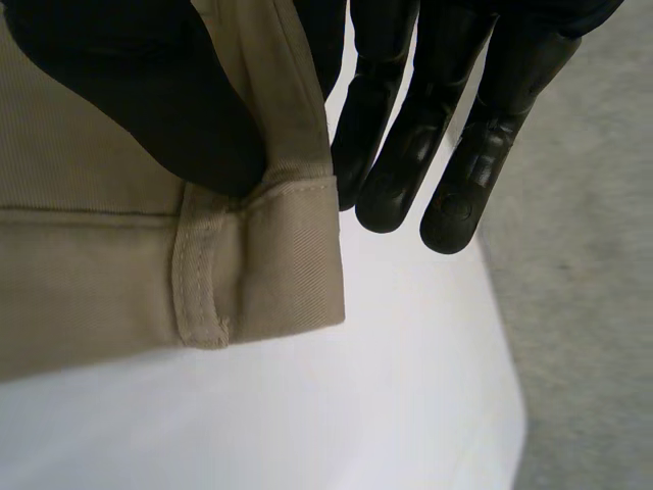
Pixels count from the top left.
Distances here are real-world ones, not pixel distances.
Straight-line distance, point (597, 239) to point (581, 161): 11.0 cm.
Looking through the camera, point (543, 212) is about 58.5 cm away.
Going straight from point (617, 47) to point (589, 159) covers 13.8 cm.
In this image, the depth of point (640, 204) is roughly 51.7 cm.
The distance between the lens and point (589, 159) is 53.9 cm.
